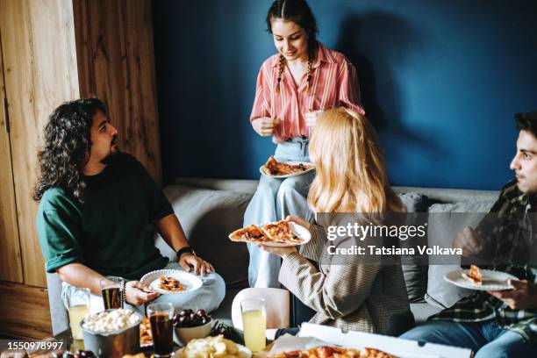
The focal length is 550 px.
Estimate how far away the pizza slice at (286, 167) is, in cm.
263.5
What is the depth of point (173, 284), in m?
2.121
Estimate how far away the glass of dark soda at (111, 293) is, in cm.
161.3
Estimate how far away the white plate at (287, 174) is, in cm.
255.9
